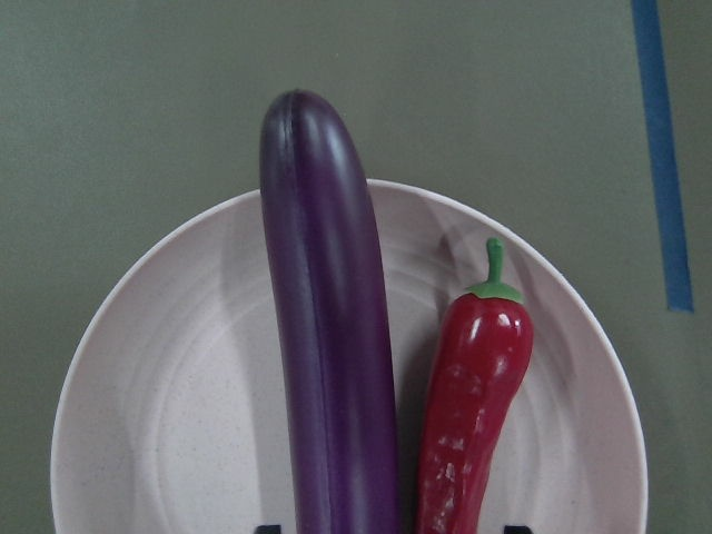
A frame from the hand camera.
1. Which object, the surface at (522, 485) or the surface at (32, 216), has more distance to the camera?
surface at (32, 216)
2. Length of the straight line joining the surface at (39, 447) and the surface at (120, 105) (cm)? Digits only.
16.6
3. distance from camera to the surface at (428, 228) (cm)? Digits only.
20.7
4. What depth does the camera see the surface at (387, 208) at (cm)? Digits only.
20.5
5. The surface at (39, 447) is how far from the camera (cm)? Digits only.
24.0
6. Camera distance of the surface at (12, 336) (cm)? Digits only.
24.6
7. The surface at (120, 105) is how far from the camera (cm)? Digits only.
24.9
